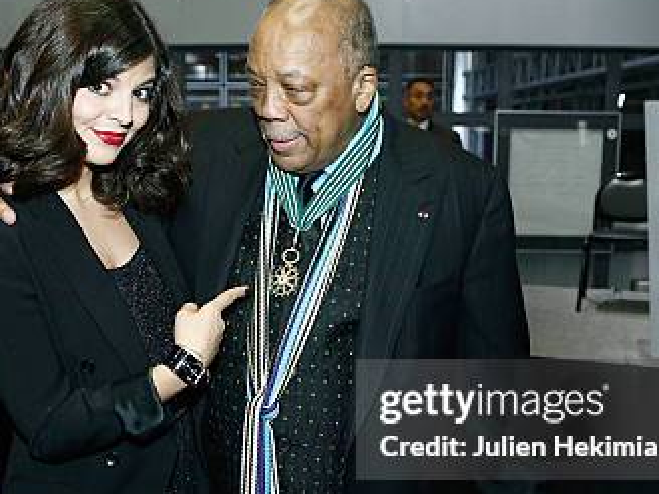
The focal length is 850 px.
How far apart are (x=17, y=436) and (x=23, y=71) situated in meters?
0.57

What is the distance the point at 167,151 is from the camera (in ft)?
4.85

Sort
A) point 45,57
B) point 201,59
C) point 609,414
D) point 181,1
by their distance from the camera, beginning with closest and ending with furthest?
point 45,57 → point 609,414 → point 181,1 → point 201,59

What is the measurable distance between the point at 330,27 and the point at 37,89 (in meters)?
0.47

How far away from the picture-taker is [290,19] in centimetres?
138

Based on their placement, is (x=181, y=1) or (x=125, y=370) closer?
(x=125, y=370)

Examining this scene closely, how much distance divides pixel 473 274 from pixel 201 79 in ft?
28.6

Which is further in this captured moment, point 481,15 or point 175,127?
point 481,15

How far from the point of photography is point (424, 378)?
1.45 metres

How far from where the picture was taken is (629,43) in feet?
25.1

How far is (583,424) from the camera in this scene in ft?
14.3

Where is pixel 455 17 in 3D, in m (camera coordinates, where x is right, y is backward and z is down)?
(1.07, -7.56, -1.98)

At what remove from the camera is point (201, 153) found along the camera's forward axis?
1.61 m

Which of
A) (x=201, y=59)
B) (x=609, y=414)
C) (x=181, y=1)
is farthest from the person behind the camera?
(x=201, y=59)

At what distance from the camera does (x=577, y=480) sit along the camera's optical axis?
3999mm

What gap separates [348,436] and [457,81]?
7.62 meters

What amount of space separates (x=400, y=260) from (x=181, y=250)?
404mm

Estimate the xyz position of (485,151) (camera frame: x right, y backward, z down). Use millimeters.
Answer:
(1953, -11085, -1203)

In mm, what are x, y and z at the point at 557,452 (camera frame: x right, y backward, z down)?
(1017, -3897, 927)

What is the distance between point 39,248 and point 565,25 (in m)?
7.09

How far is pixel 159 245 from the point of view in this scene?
1.43m

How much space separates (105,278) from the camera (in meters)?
1.27
